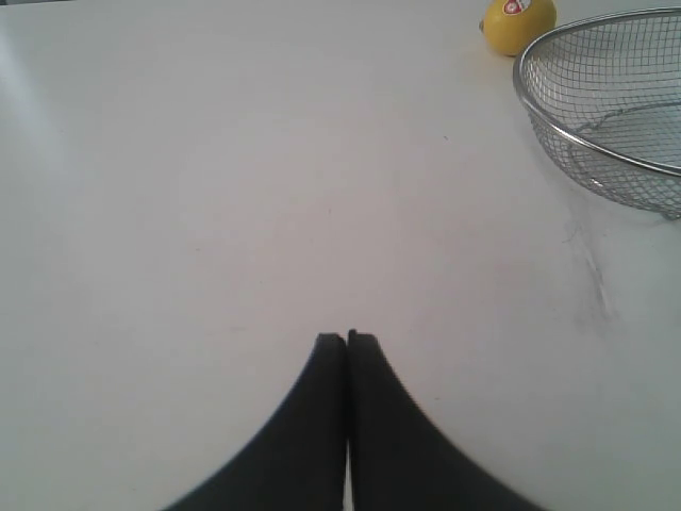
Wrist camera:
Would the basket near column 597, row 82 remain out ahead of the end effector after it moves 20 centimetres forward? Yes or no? Yes.
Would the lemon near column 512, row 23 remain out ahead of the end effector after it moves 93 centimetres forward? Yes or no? No.
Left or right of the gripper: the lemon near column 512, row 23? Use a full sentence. Relative to the gripper, the lemon near column 512, row 23 is on the right.
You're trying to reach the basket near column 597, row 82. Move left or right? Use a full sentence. The basket near column 597, row 82 is positioned to the gripper's right.
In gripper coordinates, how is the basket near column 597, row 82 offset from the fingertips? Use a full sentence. It's 19.1 centimetres right, 3.8 centimetres up and 30.7 centimetres forward in the gripper's frame.
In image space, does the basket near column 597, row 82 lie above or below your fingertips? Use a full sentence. In the photo, the basket near column 597, row 82 is above the fingertips.
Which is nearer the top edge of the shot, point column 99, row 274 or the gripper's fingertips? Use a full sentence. Point column 99, row 274 is closer to the top edge than the gripper's fingertips.
